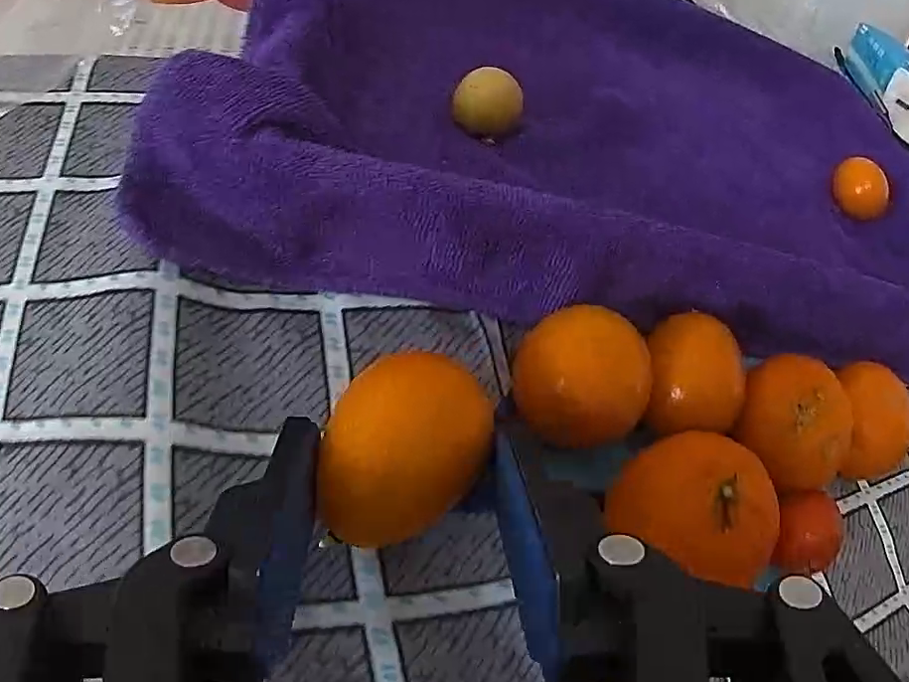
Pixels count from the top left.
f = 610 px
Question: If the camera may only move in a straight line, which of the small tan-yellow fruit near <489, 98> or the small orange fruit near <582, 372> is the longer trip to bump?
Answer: The small tan-yellow fruit

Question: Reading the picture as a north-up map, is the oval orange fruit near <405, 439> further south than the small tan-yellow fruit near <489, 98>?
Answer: Yes

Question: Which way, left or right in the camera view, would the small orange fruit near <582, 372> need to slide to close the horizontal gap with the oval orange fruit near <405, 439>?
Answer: Left

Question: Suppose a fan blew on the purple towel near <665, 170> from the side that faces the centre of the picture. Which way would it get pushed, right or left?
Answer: Right

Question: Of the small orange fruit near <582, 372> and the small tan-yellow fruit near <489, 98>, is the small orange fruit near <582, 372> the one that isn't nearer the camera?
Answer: No

